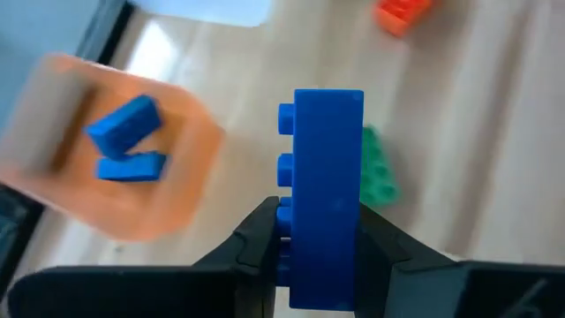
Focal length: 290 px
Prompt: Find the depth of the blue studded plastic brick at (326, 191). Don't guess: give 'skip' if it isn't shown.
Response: 3.3 inches

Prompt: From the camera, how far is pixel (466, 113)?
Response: 9.1 inches

